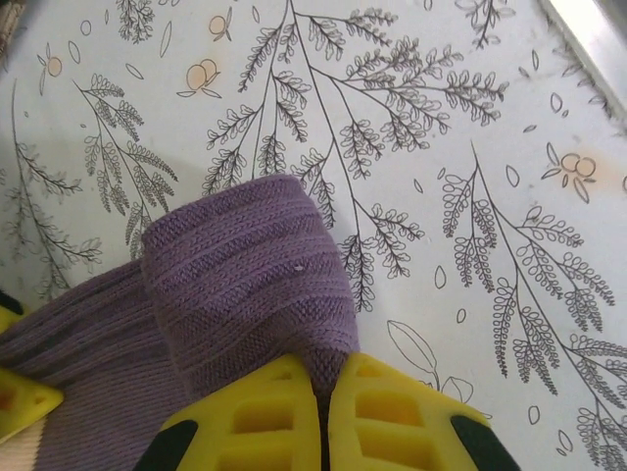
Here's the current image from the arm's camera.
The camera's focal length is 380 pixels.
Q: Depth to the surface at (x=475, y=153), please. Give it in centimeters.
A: approximately 11.6 centimetres
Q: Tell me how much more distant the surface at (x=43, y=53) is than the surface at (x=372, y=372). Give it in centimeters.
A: approximately 8.7 centimetres
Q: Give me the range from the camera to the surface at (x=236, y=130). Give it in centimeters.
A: approximately 14.0 centimetres
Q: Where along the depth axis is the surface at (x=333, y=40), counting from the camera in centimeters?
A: approximately 12.9 centimetres
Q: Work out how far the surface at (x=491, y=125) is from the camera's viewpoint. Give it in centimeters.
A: approximately 11.4 centimetres
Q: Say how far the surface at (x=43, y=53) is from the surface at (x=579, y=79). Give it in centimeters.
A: approximately 20.8 centimetres
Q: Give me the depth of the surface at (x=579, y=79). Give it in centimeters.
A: approximately 10.7 centimetres
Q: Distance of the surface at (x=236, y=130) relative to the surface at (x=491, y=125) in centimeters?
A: approximately 8.6 centimetres
